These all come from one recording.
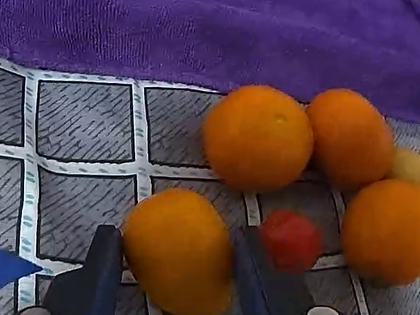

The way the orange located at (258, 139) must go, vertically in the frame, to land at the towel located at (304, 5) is up.
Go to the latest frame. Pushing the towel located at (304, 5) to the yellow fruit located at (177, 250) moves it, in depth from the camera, closer
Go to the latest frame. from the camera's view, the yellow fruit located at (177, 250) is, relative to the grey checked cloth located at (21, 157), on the right.
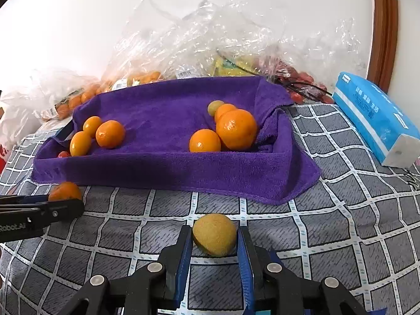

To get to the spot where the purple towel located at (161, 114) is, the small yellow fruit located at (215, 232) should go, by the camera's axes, 3.2 inches left, 5.3 inches up and 6.5 inches forward.
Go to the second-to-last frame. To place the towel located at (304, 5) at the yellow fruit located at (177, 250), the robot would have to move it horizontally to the left in the image.
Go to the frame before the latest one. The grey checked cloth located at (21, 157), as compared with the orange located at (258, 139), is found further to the left in the image.
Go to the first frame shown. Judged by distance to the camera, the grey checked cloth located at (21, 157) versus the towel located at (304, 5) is closer.
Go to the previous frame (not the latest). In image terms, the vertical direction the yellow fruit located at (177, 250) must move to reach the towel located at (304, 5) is up.
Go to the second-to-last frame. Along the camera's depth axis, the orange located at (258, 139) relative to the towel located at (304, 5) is closer.
